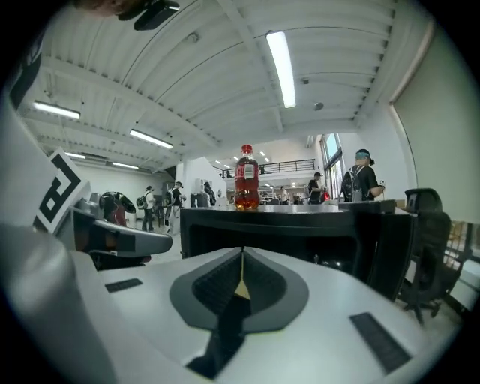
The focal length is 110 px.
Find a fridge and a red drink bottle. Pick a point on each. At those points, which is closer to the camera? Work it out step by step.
Fridge: at (299, 229), depth: about 13.9 cm
Red drink bottle: at (246, 178), depth: about 25.2 cm
Comparison: 13.9 < 25.2
Answer: fridge
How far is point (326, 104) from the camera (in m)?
1.50
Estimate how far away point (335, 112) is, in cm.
163.2
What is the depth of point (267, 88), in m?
1.33
